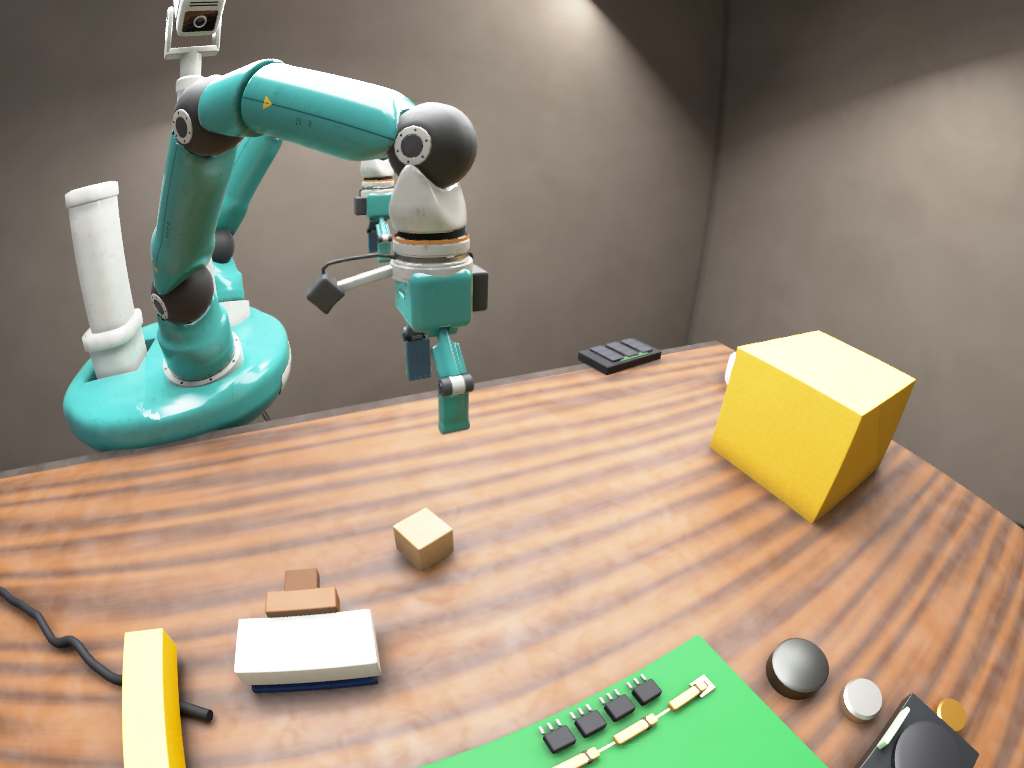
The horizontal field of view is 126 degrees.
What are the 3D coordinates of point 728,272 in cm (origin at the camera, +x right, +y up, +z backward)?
(138.6, 71.4, -271.6)

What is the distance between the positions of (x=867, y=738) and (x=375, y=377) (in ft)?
7.283

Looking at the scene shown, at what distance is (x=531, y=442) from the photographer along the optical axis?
2.337 feet

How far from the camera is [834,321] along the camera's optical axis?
210.2 centimetres

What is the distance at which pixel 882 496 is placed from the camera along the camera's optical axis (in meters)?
0.589

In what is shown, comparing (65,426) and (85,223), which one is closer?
(85,223)

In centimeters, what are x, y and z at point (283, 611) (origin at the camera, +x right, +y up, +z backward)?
(-20.7, -20.7, -35.5)

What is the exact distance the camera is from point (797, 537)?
1.720 ft

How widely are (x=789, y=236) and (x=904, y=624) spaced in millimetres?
2460

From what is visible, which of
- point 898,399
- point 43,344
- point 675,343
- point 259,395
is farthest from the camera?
point 675,343

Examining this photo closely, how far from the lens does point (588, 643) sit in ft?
1.318

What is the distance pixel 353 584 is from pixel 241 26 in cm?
200.0

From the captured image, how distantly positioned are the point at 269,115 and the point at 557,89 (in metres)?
2.068

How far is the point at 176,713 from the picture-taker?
255 mm

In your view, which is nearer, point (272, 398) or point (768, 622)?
point (768, 622)

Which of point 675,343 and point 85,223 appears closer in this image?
point 85,223

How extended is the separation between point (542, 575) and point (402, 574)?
0.500 ft

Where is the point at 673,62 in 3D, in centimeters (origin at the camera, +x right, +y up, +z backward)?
(92.8, 184.7, -213.2)

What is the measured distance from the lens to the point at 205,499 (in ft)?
1.739

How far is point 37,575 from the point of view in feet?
1.109

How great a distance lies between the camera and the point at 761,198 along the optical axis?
7.733 ft

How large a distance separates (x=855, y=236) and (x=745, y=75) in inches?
47.67

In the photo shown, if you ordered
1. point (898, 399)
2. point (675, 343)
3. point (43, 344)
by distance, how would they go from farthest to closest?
point (675, 343) > point (43, 344) > point (898, 399)
